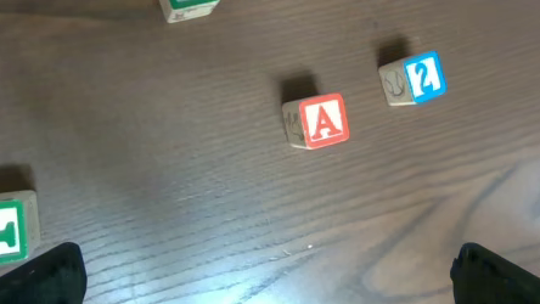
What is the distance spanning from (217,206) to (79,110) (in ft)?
0.330

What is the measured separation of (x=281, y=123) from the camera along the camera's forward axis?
267mm

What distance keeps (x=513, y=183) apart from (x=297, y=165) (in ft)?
0.669

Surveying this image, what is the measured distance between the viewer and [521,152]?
343mm

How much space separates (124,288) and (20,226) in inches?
2.93

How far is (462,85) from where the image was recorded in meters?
0.317

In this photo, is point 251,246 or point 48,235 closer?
point 48,235

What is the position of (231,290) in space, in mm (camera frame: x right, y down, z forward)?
(-25, 90, 263)

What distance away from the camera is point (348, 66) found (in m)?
0.281

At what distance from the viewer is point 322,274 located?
11.23 inches

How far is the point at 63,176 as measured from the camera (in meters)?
0.225

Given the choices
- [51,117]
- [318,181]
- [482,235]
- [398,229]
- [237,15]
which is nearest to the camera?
[51,117]

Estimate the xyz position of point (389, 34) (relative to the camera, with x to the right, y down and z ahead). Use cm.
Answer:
(8.9, -8.8, 29.0)

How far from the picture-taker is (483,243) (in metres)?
0.335

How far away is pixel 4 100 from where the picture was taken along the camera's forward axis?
211mm

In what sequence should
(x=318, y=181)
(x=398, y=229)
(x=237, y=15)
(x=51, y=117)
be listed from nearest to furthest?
(x=51, y=117), (x=237, y=15), (x=318, y=181), (x=398, y=229)

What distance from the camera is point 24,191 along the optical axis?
0.700 ft

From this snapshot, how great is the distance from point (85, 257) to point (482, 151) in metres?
0.305

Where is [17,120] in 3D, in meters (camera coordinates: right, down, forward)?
(-0.139, -0.017, 0.214)

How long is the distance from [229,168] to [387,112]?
126mm

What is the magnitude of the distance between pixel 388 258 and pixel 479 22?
0.671ft

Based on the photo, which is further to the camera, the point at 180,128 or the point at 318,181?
the point at 318,181

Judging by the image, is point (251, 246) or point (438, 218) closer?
point (251, 246)
